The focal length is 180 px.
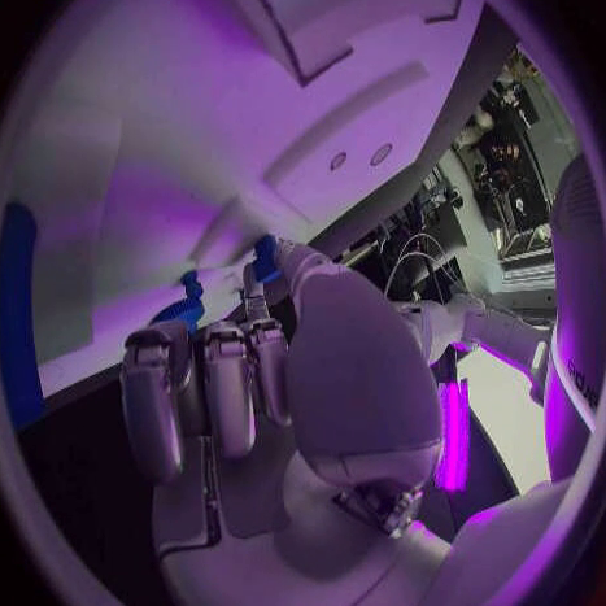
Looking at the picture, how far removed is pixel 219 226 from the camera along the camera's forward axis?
0.325 ft

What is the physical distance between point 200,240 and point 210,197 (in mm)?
31

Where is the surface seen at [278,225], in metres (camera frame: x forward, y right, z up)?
(0.146, -0.021, 0.055)

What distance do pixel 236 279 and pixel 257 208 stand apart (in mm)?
108

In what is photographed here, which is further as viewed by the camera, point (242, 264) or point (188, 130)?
point (242, 264)

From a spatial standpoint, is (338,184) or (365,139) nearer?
(365,139)

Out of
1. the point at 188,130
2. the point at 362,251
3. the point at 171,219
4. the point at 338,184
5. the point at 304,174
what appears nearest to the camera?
the point at 188,130

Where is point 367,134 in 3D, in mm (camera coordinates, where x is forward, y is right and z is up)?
(91, 43, 89)

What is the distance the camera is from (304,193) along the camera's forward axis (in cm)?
11.9

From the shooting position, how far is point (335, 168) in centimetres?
10.9

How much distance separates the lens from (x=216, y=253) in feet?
0.386

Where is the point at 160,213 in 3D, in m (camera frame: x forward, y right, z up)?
(0.061, -0.066, 0.034)

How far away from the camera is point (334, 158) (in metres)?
0.099

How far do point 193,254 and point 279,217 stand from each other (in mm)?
71

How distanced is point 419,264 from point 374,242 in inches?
16.37

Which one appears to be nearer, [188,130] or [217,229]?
[188,130]

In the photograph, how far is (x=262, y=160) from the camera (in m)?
0.078

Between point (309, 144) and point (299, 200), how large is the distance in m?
0.043

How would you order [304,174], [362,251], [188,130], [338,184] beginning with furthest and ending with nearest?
[362,251], [338,184], [304,174], [188,130]

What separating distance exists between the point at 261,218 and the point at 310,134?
0.200 feet

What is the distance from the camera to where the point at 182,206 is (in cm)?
6.8

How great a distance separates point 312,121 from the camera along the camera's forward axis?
2.80 inches

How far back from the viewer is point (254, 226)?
0.126m
